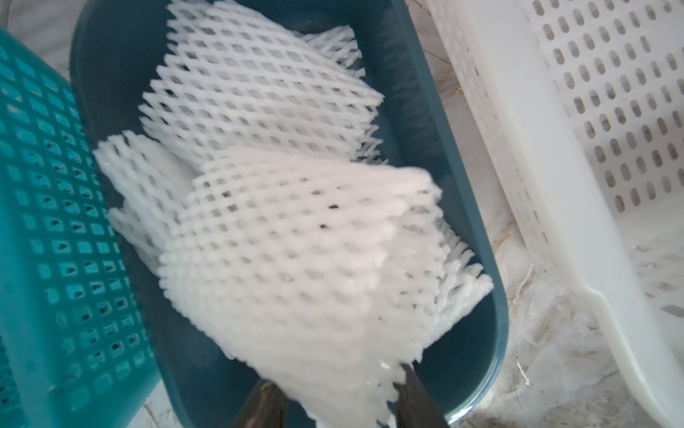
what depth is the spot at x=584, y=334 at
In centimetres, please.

16.6 cm

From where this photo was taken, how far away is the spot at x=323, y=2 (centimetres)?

15.9 cm

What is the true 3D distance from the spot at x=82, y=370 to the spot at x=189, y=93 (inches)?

4.7 in

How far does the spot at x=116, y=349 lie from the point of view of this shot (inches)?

5.0 in

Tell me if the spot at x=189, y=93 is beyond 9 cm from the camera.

yes

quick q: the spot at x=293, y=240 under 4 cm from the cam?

no

